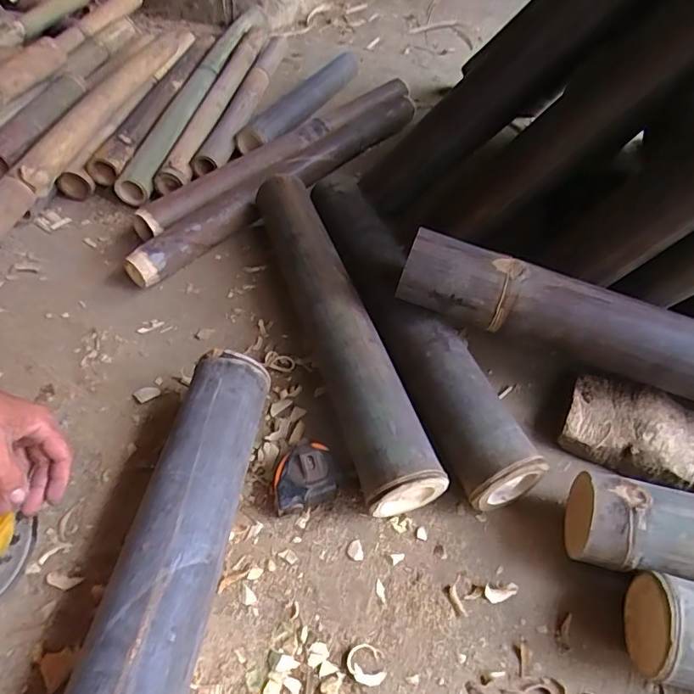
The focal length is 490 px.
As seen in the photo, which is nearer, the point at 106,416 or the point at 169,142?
the point at 106,416

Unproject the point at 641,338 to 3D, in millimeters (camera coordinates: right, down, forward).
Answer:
(283, -9, 474)

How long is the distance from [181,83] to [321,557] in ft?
3.19

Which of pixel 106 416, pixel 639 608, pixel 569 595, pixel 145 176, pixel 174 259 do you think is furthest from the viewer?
pixel 145 176

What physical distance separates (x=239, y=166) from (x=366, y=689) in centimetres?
72.6

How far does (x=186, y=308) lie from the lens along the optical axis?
66.5 centimetres

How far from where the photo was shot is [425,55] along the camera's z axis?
1.47m

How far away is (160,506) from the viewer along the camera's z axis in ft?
1.32

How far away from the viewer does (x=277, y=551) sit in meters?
0.46

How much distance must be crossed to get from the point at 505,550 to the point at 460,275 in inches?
10.52

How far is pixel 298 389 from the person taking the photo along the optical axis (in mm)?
572

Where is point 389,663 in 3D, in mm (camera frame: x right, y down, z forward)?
(35, 261, 406)

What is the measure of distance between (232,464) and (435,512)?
0.663ft

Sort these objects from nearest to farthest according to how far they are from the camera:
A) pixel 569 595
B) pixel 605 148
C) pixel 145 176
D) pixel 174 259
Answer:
1. pixel 569 595
2. pixel 605 148
3. pixel 174 259
4. pixel 145 176

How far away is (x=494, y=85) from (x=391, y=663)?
1.793 ft

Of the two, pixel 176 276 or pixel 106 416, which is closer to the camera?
pixel 106 416

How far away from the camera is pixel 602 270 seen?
49.2 cm

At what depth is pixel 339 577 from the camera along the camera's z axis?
1.472ft

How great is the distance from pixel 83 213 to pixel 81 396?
363 mm

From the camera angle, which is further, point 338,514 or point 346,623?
point 338,514

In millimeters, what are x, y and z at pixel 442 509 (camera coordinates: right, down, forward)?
(94, 160, 488)

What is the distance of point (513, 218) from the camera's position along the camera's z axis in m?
0.60

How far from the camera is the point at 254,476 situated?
20.02 inches
